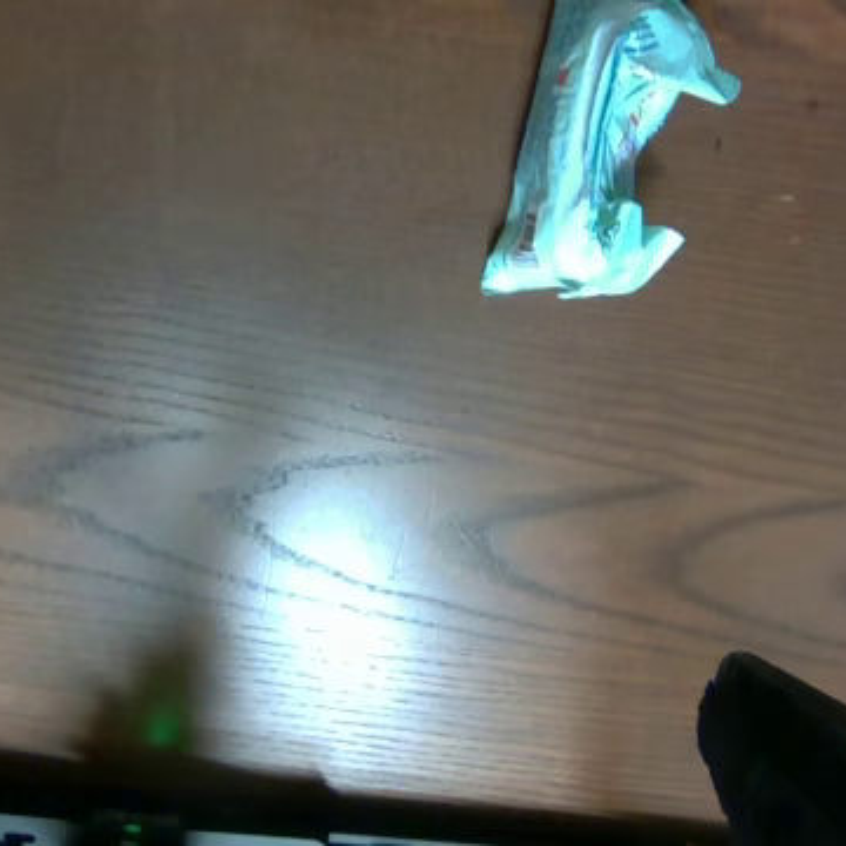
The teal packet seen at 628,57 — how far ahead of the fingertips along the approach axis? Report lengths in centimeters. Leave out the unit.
20.3

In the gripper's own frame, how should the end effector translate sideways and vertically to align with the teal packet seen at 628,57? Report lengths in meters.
right by 0.095; up by 0.071

